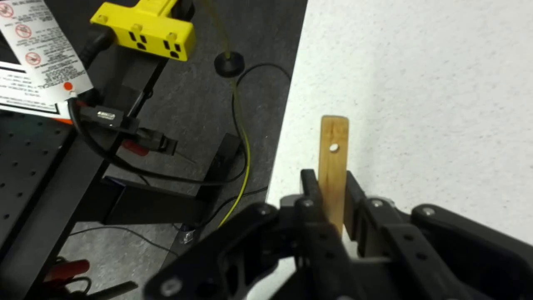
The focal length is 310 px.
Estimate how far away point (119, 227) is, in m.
1.09
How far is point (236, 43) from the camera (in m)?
1.33
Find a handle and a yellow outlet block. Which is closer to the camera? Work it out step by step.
Handle: at (333, 167), depth ≈ 14.8 cm
Yellow outlet block: at (144, 31), depth ≈ 32.2 cm
Depths: 14.8 < 32.2
Closer: handle
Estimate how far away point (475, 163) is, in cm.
31.3
